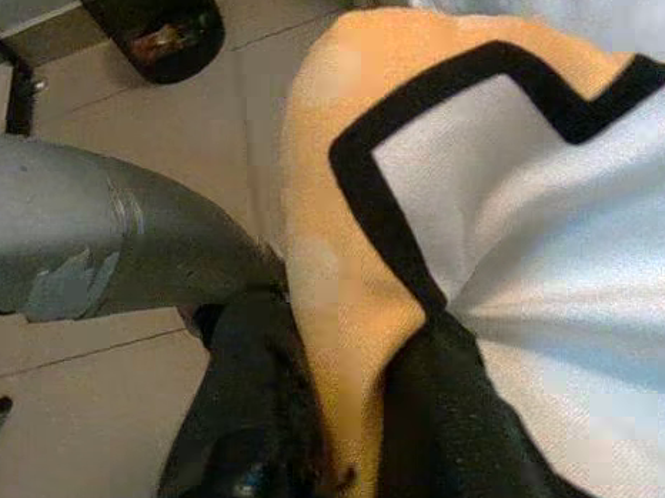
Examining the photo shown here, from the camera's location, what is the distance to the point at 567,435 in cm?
8.4

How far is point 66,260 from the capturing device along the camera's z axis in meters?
0.282

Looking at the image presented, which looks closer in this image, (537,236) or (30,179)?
(537,236)

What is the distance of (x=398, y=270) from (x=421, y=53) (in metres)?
0.030

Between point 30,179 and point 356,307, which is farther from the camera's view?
point 30,179

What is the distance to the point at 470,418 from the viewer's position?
63mm

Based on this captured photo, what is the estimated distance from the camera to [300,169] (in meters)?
0.083

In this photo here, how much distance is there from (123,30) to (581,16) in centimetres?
104.0

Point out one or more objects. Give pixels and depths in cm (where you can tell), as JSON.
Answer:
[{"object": "dark bin", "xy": [136, 3]}, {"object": "yellow hem", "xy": [358, 321], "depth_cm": 7.4}]

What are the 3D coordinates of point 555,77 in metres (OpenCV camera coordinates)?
(0.032, -0.025, 0.088)

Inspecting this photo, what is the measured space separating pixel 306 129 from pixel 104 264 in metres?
0.248

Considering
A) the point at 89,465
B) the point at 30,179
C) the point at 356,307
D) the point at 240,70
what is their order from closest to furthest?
the point at 356,307 → the point at 30,179 → the point at 89,465 → the point at 240,70

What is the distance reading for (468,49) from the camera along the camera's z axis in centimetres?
8.3

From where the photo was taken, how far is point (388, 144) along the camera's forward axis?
7.9cm

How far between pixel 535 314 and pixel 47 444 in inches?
37.57

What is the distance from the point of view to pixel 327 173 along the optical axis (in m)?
0.079

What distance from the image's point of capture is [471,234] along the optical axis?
87 millimetres

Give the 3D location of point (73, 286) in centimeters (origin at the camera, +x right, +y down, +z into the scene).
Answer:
(-13.6, 2.0, 29.4)
